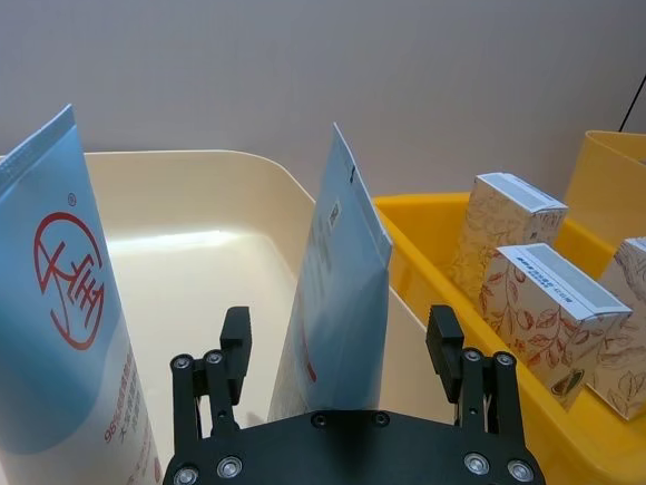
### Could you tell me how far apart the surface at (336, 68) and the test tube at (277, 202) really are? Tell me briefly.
No test tube in view, so I can't say.

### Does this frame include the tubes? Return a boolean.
True

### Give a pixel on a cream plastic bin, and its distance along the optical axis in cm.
(193, 158), 36 cm

